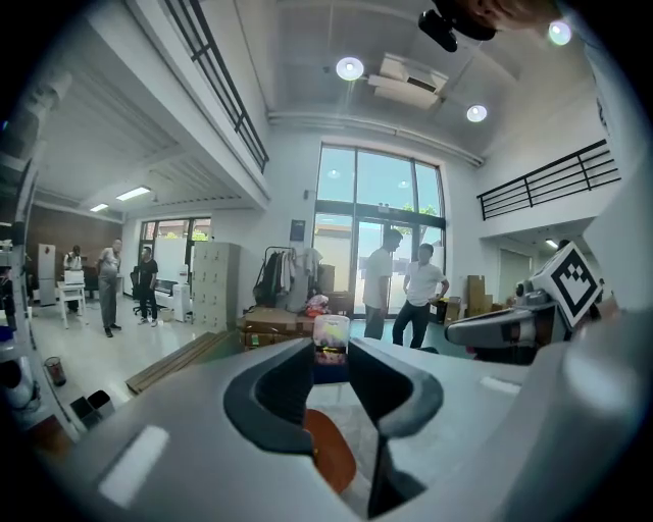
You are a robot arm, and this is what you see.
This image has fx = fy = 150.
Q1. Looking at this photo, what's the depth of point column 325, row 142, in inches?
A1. 130 in

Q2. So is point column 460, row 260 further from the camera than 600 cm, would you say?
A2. no

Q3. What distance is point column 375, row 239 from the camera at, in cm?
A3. 342 cm

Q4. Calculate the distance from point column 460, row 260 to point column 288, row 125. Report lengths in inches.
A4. 215 in

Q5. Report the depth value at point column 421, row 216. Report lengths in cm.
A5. 340 cm

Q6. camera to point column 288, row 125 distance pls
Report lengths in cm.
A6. 303 cm

